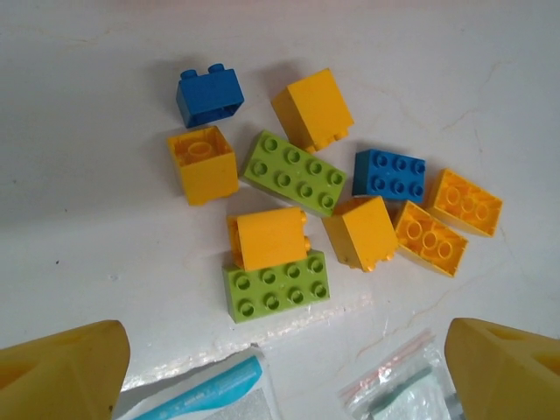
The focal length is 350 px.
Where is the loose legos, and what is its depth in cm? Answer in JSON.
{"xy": [289, 210], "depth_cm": 20.0}
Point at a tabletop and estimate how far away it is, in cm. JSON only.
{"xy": [87, 227], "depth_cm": 19.3}
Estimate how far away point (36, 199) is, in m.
0.185
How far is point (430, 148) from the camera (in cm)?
27.5
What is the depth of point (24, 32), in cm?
18.3
